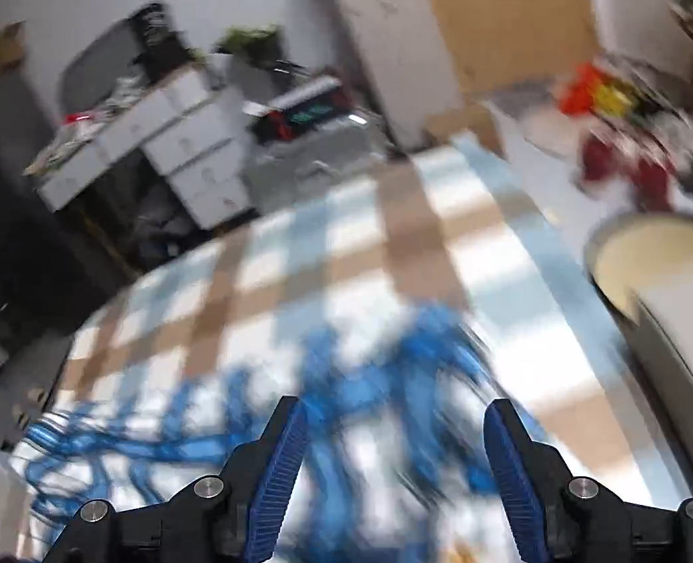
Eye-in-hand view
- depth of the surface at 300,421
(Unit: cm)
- 11 cm from the camera.
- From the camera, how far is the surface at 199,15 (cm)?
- I'd estimate 144 cm.
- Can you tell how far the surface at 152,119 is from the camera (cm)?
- Estimated at 133 cm.
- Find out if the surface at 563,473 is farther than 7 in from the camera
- No
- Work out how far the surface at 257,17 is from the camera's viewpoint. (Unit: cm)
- Its depth is about 148 cm.
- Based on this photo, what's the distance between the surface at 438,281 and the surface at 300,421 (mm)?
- Roughly 267 mm in a straight line.
